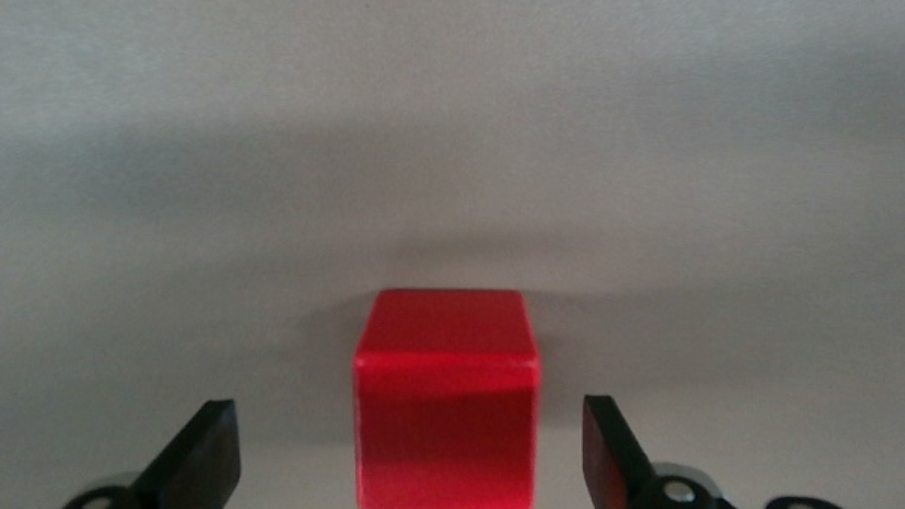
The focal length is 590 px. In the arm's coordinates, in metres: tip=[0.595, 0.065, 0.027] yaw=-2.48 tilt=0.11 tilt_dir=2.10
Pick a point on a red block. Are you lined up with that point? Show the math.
Red block: pixel (446, 399)
Where the gripper would land: (413, 409)
Offset right in the picture ≈ 0.010 m
Offset up in the picture ≈ 0.008 m
Picture right, in the arm's axes = (cos(yaw), sin(yaw)) = (cos(-2.48), sin(-2.48)) = (-0.789, -0.614)
Picture up, in the arm's axes = (-sin(yaw), cos(yaw)) = (0.614, -0.789)
Move = offset right × picture right + offset up × picture up = 0.010 × (-0.789, -0.614) + 0.008 × (0.614, -0.789) = (-0.003, -0.012) m
Goal = tip + move = (0.595, 0.065) + (-0.003, -0.012) = (0.592, 0.053) m
Distance to move = √((-0.003)² + (-0.012)²) = 0.012 m
Lined up (within 0.02 m)? 0.012 < 0.02, so yes
